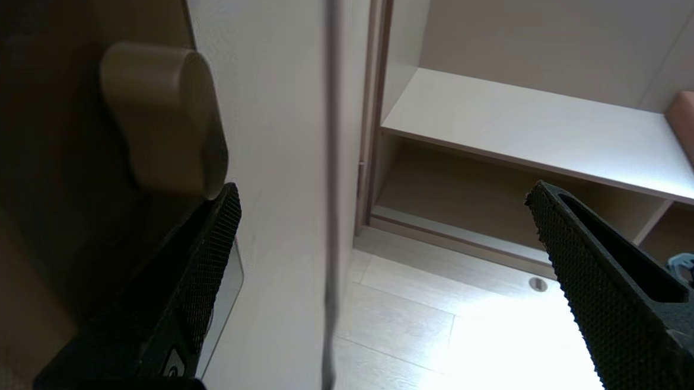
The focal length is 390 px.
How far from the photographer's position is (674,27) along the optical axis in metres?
1.104

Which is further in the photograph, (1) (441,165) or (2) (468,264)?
(1) (441,165)

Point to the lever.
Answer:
[162, 117]

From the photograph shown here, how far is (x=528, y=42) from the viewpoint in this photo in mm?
1258

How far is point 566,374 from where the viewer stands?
0.978 metres

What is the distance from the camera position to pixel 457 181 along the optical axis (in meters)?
1.482

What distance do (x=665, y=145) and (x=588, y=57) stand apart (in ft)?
1.164

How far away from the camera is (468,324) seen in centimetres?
106.6

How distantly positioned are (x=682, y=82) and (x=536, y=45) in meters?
0.446

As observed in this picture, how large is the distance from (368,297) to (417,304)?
0.144 metres

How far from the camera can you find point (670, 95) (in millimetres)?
1201

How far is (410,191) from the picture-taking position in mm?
1440

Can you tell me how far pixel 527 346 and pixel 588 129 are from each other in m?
0.666

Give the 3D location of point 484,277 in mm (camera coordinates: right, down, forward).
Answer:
(427, 258, 1186)

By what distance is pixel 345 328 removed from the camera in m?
1.027

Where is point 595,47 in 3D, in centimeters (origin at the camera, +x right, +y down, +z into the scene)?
(77.7, -46.2, 119.8)

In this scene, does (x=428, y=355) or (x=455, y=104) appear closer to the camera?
(x=428, y=355)
